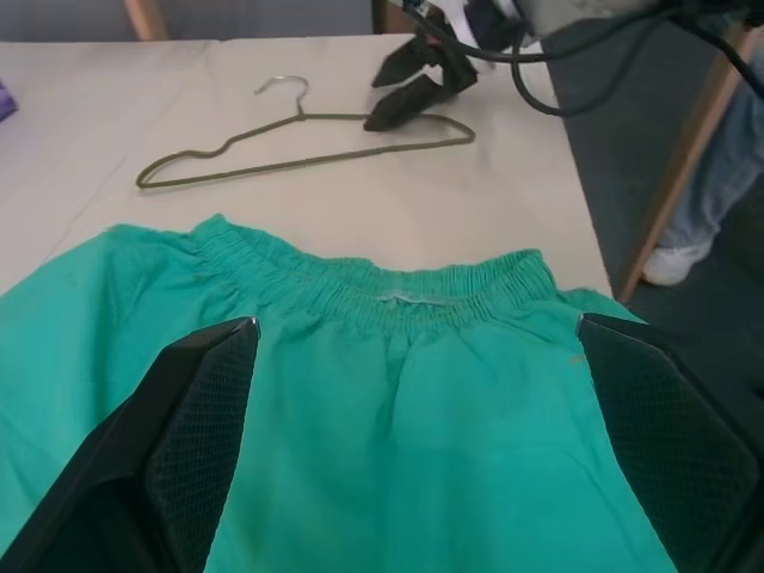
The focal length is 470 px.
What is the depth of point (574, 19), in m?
0.308
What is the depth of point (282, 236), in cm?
31.6
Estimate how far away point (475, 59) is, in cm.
36.0
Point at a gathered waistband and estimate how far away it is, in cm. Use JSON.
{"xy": [353, 291], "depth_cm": 25.6}
